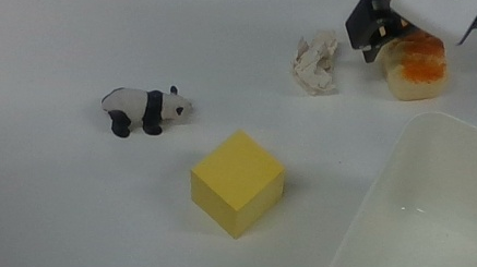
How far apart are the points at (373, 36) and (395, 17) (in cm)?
2.6
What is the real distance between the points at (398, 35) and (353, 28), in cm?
4.3
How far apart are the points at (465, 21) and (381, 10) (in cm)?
11.6
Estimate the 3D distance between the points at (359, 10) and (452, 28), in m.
0.142
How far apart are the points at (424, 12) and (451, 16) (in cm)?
2.1
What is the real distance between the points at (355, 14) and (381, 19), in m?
0.040
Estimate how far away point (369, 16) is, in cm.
85.5
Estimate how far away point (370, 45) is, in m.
0.904
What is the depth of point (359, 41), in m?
0.889
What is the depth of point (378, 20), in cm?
85.1
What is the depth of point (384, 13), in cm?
85.0
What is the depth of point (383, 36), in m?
0.893
